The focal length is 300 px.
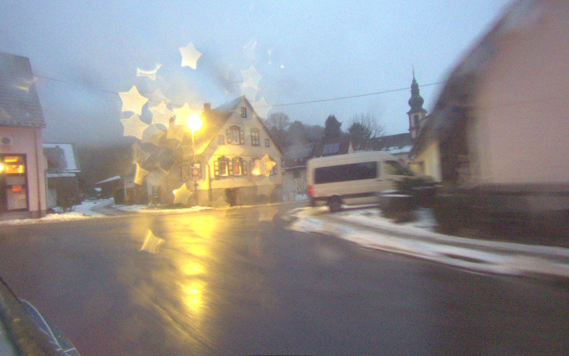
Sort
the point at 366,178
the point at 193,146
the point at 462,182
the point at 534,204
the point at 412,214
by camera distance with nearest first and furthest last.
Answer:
the point at 534,204, the point at 412,214, the point at 462,182, the point at 366,178, the point at 193,146

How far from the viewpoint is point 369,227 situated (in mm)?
9412

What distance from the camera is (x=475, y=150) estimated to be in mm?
7768

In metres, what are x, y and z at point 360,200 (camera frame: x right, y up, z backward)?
(3.66, -1.05, -13.41)

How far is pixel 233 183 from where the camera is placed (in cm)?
2576

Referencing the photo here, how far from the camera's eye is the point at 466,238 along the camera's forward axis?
23.1ft

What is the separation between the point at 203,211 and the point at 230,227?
1048 centimetres

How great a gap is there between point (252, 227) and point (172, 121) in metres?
28.1

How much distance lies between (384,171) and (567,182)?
286 inches

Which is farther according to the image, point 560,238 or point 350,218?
point 350,218

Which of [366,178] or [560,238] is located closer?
[560,238]

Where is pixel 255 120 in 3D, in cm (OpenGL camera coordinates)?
(-238, 528, -2821)

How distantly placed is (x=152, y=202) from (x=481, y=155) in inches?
1064

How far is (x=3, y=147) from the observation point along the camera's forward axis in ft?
49.6

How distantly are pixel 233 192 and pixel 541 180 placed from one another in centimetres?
2174

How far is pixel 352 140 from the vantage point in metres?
55.4

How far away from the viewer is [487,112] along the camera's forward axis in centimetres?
679

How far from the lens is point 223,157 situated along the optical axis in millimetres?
25270

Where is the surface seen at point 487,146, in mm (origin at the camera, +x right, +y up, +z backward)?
(4809, 673, -6853)

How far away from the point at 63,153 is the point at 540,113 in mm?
67384

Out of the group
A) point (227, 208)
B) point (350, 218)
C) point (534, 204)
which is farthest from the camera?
point (227, 208)

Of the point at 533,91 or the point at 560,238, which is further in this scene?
the point at 533,91

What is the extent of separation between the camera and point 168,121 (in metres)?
35.1
